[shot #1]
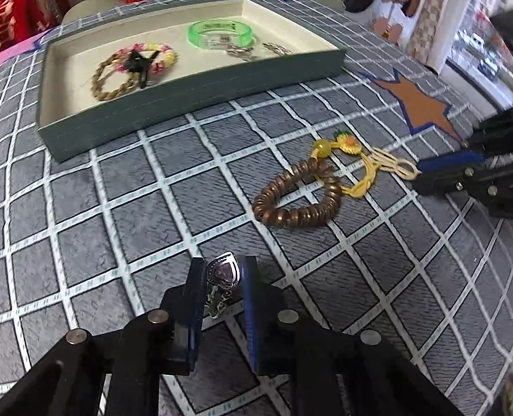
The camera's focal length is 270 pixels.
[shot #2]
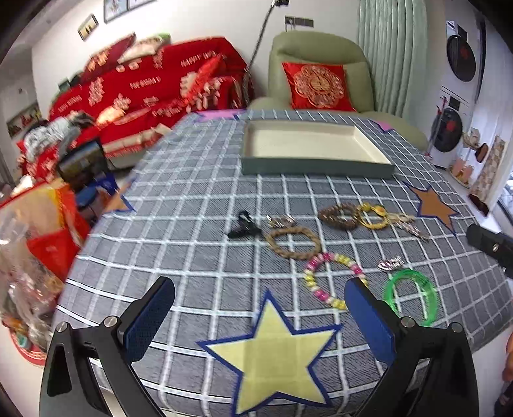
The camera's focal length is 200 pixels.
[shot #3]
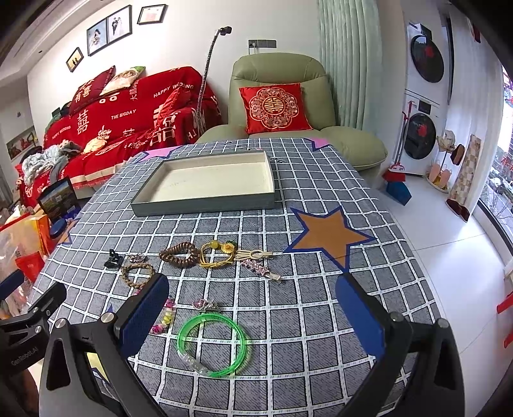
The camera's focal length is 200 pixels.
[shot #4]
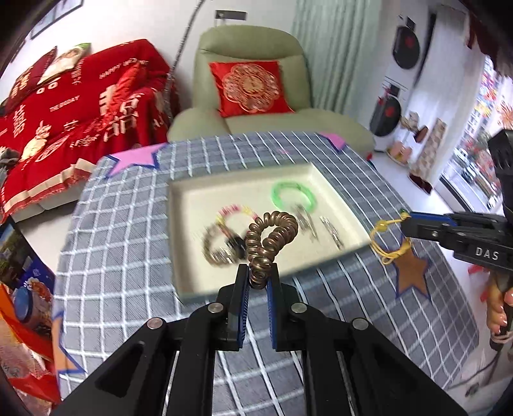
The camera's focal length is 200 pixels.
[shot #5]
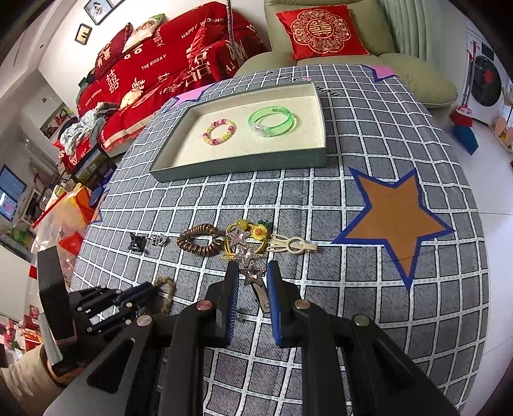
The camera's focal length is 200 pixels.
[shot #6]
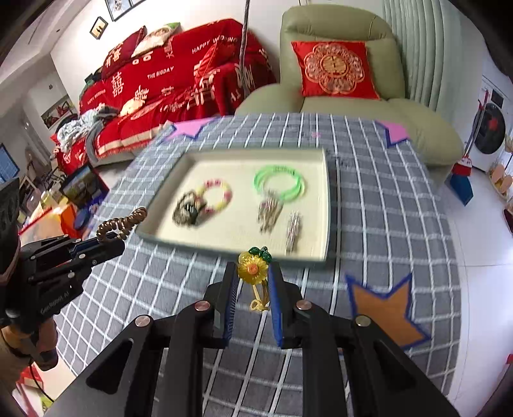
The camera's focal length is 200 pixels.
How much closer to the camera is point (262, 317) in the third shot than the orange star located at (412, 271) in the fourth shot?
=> 6.3cm
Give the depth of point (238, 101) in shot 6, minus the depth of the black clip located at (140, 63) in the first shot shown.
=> 62.4cm
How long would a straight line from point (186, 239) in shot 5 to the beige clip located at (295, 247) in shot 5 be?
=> about 13.7cm
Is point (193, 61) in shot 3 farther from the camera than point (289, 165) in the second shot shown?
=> yep
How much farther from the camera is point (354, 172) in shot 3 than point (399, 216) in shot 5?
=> 28.0cm
